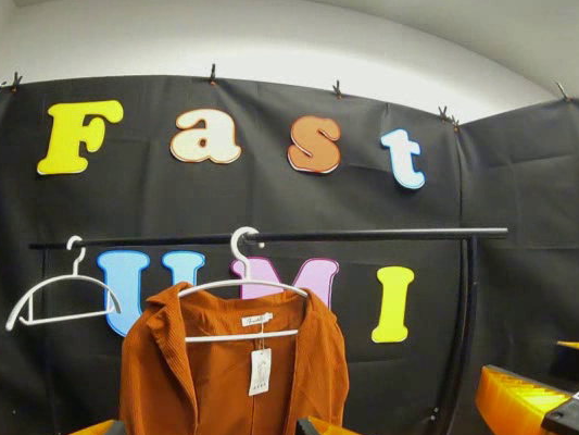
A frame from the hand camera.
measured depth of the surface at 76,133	40.3 in
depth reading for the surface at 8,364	30.0 in
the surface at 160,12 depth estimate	52.2 in
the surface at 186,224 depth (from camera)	41.9 in
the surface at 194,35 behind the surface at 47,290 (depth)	17.6 in
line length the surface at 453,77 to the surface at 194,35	50.5 in
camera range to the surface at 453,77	61.1 in
